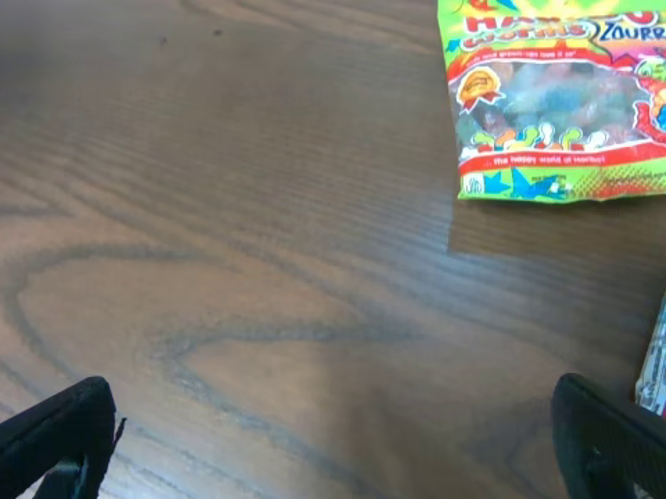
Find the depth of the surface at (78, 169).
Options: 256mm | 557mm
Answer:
256mm
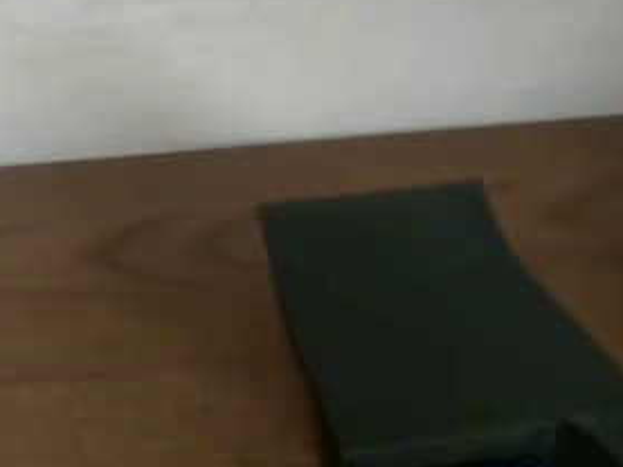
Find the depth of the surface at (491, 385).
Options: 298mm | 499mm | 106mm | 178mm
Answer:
499mm
